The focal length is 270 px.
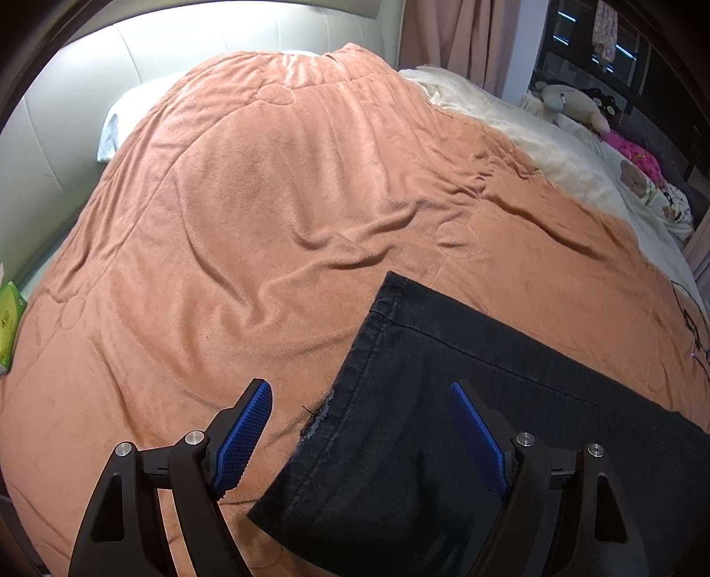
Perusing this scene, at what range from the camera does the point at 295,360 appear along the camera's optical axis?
20.8 centimetres

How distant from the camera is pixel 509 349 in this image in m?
0.213

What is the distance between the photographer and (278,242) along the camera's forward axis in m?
0.271

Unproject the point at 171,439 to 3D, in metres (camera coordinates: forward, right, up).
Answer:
(0.154, -0.137, -0.099)

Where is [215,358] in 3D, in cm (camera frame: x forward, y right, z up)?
(20.0, -11.3, -4.1)

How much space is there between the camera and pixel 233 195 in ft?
0.823

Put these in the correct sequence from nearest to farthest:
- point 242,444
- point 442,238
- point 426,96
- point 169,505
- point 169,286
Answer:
point 242,444, point 169,505, point 169,286, point 442,238, point 426,96

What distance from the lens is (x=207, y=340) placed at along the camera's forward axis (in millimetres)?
208

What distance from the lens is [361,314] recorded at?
24.4cm

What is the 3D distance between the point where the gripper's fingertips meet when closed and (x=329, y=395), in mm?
51

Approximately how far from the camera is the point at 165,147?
230mm

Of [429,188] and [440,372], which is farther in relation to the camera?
[429,188]

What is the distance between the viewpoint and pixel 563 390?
19.4cm

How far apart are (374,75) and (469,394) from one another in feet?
1.890

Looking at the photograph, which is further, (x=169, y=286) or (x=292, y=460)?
(x=169, y=286)

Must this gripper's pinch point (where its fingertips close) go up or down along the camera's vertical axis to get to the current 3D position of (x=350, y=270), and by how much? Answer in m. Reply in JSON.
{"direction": "up", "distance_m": 0.072}

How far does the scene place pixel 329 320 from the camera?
0.772 feet

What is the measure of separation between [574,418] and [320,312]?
0.864 feet

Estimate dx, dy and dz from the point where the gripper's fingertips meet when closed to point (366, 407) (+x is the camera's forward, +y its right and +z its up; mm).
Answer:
(47, 8, -32)

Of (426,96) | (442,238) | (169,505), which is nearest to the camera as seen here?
(169,505)

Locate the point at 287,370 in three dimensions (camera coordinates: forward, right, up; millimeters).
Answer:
(202, -52, -48)

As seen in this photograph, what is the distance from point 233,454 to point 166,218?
28.2 cm

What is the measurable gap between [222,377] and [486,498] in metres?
0.220

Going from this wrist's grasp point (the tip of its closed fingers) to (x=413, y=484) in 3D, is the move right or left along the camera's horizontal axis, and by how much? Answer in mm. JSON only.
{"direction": "right", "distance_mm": 39}

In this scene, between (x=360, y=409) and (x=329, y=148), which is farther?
(x=329, y=148)

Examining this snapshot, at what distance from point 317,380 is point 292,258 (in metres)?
0.129

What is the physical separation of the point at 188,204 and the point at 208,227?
0.120ft
